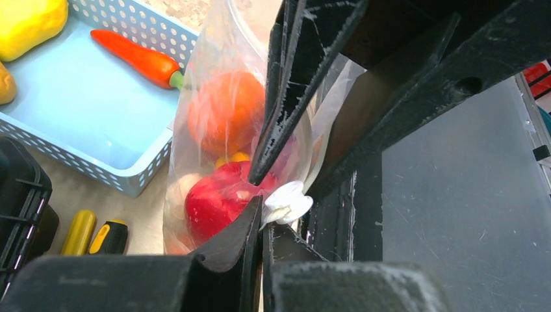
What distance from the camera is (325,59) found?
87mm

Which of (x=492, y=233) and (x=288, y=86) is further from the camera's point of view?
(x=492, y=233)

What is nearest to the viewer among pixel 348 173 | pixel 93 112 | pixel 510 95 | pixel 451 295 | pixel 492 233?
pixel 348 173

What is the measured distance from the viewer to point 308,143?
0.124 metres

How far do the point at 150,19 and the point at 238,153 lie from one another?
286mm

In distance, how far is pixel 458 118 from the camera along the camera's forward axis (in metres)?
0.586

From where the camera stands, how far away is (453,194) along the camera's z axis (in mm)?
478

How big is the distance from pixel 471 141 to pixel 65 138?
26.83 inches

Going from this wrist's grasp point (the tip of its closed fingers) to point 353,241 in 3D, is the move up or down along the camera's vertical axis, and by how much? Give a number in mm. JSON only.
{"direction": "down", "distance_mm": 88}

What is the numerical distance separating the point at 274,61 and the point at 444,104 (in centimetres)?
7.1

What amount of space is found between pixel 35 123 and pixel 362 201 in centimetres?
42.5

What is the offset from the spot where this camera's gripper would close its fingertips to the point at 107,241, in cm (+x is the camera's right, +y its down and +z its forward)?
(-15.7, 5.6, 11.8)

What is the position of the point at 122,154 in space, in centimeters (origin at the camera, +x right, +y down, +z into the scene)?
(-18.7, -0.3, 33.3)

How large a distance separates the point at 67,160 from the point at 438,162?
54.9 centimetres

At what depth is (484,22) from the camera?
0.236 ft

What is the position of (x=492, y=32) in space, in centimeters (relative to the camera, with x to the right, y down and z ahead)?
(5.6, -3.2, 7.2)

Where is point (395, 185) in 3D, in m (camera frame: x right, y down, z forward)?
(0.184, 0.045, 0.444)

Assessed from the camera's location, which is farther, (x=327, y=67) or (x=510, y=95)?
(x=510, y=95)

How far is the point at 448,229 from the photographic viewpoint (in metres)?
0.436

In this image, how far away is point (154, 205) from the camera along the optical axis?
320 millimetres

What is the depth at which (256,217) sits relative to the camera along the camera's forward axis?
0.111 metres

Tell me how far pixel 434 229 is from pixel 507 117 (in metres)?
0.425

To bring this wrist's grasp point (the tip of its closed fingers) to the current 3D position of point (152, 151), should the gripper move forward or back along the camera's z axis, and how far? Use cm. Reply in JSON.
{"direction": "forward", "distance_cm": 11.6}

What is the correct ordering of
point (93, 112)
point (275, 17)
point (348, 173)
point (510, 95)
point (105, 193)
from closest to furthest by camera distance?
1. point (348, 173)
2. point (105, 193)
3. point (93, 112)
4. point (275, 17)
5. point (510, 95)

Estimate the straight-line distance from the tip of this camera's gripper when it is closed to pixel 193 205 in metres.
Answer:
0.060

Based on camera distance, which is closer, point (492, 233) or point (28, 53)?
point (28, 53)

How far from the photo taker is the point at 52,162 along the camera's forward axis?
30.5cm
